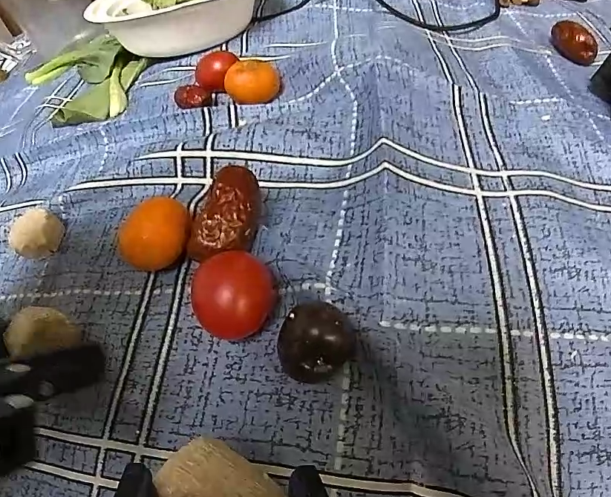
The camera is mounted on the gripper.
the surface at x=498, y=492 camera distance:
10.9 cm.
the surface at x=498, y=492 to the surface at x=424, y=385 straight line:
4.3 cm.
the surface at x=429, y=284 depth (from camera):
17.1 cm.
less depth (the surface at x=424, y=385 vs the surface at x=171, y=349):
The surface at x=424, y=385.
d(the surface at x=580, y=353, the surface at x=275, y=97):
21.5 cm.
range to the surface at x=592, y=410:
12.8 cm.
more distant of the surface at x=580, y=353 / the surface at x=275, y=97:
The surface at x=275, y=97.
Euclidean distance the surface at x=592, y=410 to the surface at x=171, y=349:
16.0 cm.
